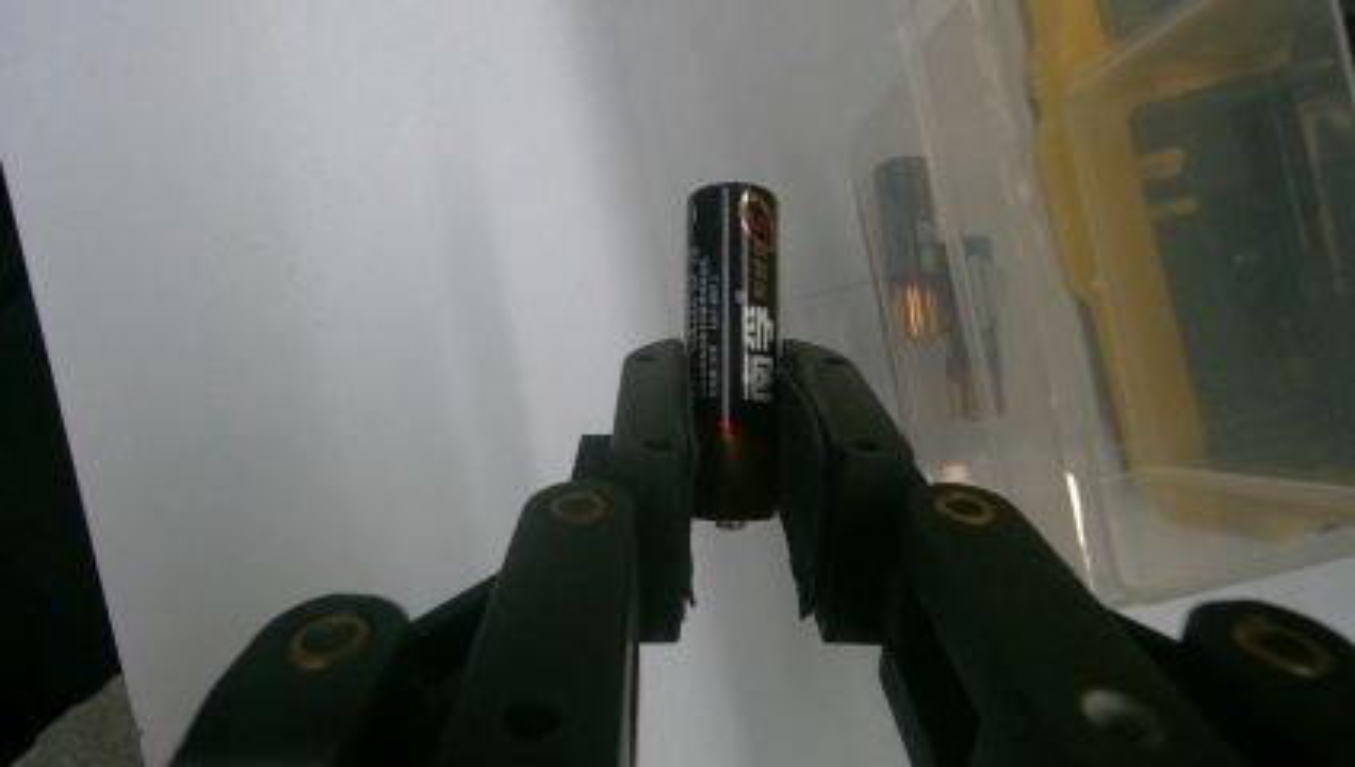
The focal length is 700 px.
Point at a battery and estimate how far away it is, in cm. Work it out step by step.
Position in the image: (730, 209)
Edges: (733, 183), (733, 525)
Size in the image = 525 - 183 = 342 px
Physical size ≈ 5.1 cm
Distance from the camera = focal length * physical size / size in the image = 700 * 5.1 / 342 = 10.4 cm
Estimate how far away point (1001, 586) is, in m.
0.060
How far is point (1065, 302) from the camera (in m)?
0.225
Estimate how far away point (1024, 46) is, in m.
0.227
